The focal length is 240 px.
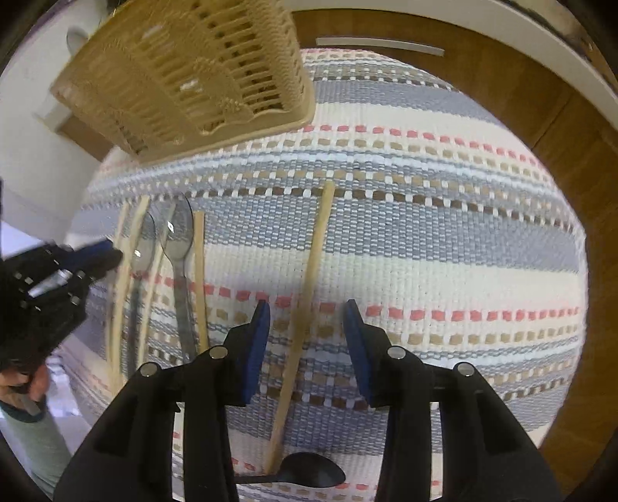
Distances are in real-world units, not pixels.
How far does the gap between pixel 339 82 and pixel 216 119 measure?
11.1 cm

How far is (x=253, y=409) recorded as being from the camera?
12.1 centimetres

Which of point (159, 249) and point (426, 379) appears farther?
point (159, 249)

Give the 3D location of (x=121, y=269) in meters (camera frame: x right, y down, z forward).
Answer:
(-0.168, 0.017, 0.166)

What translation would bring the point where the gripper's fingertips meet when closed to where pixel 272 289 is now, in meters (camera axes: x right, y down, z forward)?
(-0.022, -0.014, 0.009)

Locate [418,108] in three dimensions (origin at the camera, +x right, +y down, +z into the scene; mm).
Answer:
(89, -115, 152)

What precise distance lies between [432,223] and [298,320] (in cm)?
9.9

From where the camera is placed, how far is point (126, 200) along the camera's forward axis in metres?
0.187

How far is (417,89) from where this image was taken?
15.7cm

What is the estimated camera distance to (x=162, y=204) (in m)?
0.173

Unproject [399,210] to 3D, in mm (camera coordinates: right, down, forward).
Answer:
(56, -25, 136)

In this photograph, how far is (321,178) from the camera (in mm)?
150

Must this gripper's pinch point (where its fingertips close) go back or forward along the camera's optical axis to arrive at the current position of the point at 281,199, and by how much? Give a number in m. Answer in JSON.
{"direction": "forward", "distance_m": 0.022}

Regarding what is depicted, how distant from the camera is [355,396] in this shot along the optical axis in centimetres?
11.5

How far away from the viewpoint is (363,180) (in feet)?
0.473

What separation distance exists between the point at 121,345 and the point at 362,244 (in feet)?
0.701

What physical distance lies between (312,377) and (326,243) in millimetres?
79

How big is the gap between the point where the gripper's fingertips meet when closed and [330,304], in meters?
0.013

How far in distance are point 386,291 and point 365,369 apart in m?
0.059

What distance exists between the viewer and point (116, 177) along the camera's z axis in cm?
20.4

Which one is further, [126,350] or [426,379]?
[126,350]

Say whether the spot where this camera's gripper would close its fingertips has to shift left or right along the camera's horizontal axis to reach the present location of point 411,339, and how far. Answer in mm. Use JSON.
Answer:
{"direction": "right", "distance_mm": 57}

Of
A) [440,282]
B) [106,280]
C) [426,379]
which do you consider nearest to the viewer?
[426,379]

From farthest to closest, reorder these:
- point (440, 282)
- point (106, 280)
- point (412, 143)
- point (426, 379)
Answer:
point (106, 280), point (412, 143), point (440, 282), point (426, 379)

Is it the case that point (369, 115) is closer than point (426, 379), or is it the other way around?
point (426, 379)

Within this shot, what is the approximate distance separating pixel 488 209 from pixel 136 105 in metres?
0.255

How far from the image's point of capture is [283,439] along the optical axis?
4.48 inches
